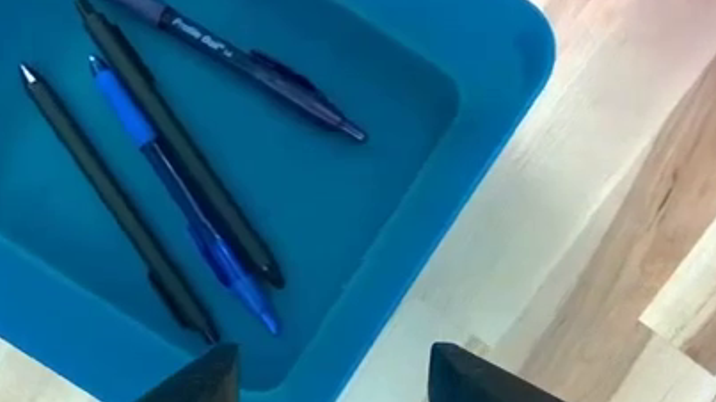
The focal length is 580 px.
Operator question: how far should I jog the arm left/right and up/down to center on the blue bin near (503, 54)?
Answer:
Right 6.7 centimeters and up 5.9 centimeters
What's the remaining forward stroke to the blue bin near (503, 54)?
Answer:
Approximately 12.8 centimeters
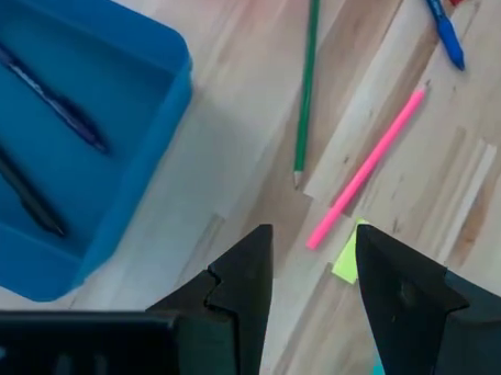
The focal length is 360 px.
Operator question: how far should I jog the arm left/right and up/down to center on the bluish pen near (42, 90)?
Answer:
Left 20.2 centimeters and up 2.8 centimeters
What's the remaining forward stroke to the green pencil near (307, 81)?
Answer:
Approximately 21.1 centimeters
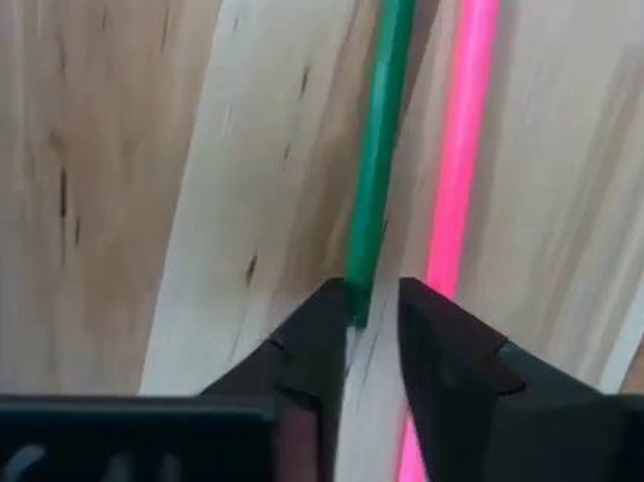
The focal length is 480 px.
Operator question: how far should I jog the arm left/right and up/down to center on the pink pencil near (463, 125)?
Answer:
Right 1.9 centimeters and up 3.8 centimeters
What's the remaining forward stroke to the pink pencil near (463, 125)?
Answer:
Approximately 1.3 centimeters
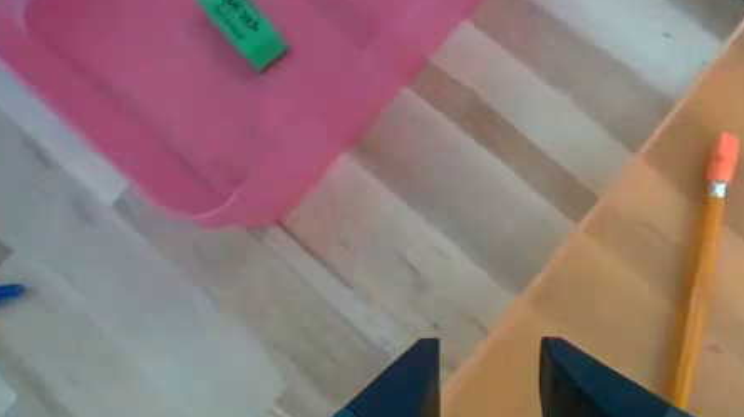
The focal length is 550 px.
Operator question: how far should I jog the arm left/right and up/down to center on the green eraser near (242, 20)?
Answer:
Left 10.6 centimeters and up 7.5 centimeters
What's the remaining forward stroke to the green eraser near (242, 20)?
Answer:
Approximately 18.1 centimeters
